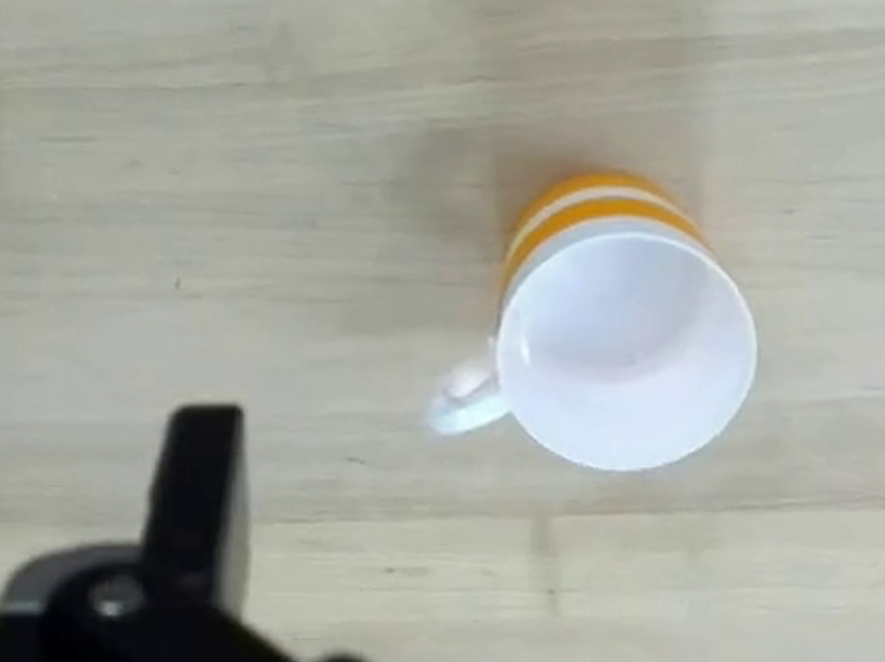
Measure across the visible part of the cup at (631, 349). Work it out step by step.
Physical span ≈ 7.7 cm
Endpoints: (503, 288), (742, 403)
Span in pixels = √((742 - 503)² + (403 - 288)²) = 265 px
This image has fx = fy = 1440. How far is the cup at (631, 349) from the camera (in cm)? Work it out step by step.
Distance from the camera = focal length · physical span / span in pixels = 1440 · 7.7 / 265 = 41.8 cm
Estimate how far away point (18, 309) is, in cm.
50.6
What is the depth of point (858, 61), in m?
0.459
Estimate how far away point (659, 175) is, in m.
0.476
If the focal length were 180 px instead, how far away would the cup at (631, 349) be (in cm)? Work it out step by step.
Distance from the camera = focal length · physical span / span in pixels = 180 · 7.7 / 265 = 5.2 cm
